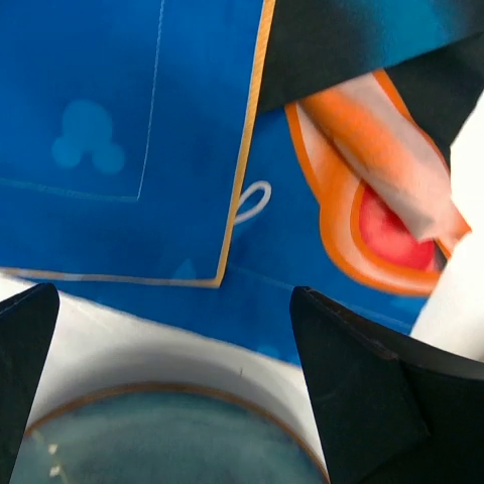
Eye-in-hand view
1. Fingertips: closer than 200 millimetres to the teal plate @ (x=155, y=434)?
Yes
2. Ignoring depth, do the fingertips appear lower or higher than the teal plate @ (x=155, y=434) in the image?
Higher
